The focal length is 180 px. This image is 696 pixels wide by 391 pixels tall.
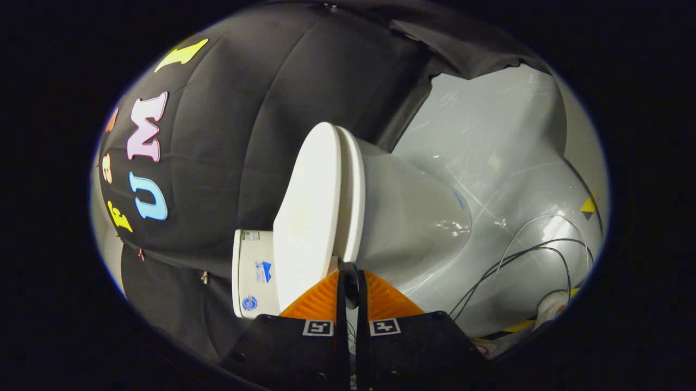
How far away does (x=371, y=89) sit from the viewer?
0.585 metres

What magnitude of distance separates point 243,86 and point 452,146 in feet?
2.583

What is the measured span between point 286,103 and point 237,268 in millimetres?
655

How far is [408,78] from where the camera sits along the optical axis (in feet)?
1.914

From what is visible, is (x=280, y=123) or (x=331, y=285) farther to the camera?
(x=280, y=123)

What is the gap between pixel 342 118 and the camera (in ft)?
2.110

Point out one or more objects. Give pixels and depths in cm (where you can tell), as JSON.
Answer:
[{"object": "grey floor", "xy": [489, 136], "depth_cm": 41.9}, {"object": "glossy white ceramic bowl", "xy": [413, 228]}, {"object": "white tank", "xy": [253, 271], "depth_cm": 43.4}, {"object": "white seat ring", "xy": [352, 201]}]

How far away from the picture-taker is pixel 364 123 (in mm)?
690

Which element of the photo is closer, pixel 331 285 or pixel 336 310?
pixel 336 310

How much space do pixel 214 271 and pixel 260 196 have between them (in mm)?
884

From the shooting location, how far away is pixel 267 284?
420 mm

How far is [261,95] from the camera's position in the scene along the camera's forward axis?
459 millimetres

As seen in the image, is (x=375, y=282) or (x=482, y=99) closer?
(x=375, y=282)

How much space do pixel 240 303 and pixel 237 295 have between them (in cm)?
3.1

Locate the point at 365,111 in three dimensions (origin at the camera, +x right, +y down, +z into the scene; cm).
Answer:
(5.5, -43.7, 65.3)

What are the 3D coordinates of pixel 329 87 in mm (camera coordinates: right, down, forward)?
(-85, -494, 531)

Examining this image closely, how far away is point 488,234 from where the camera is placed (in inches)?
15.07

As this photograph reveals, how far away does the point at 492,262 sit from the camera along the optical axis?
343mm
